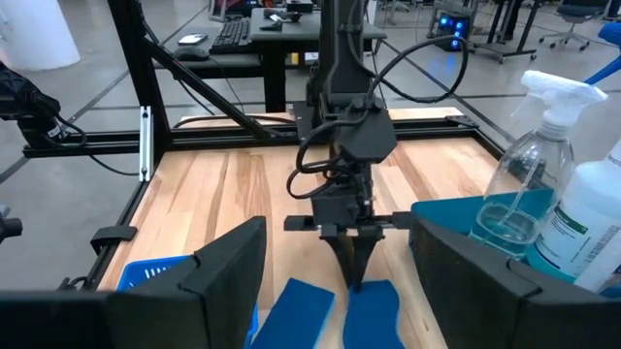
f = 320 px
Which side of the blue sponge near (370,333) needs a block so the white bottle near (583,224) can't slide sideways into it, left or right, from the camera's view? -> right
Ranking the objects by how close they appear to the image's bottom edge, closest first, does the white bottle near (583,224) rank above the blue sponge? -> no
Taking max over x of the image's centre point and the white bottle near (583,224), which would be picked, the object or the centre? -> the object
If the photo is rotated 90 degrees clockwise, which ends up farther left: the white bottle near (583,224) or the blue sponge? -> the blue sponge
